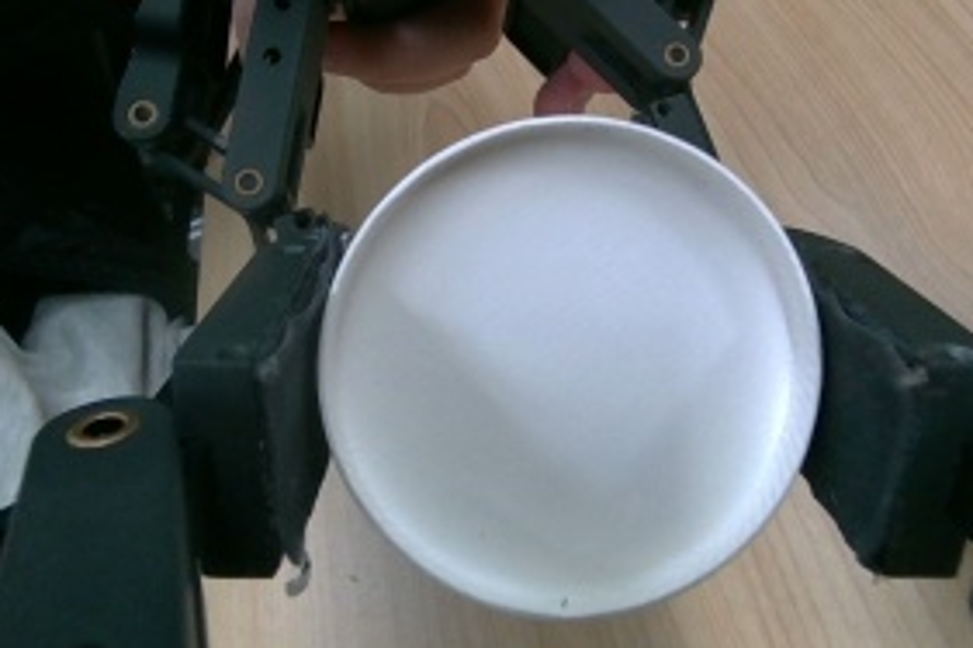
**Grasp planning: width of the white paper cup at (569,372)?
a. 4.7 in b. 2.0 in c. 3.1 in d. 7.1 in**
b

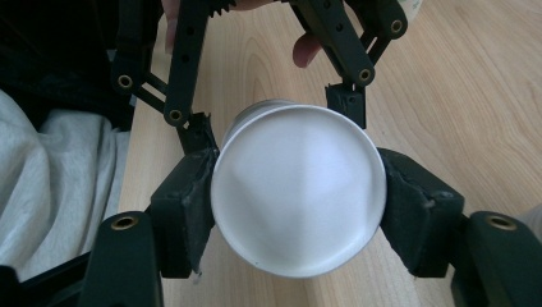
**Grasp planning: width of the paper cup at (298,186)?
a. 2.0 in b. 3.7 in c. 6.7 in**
a

